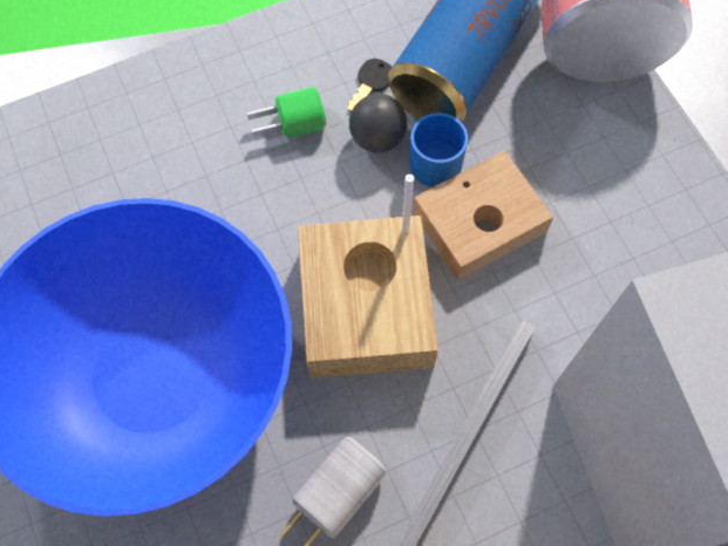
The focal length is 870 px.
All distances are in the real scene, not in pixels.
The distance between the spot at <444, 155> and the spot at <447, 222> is 2.2 inches.
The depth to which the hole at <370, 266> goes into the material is 0.6 inches.
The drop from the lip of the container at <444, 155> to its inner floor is 1.1 inches.
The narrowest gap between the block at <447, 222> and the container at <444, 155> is 0.2 inches.
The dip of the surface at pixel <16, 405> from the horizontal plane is 56°.
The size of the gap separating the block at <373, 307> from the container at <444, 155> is 1.4 inches.
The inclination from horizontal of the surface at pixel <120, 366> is 0°.
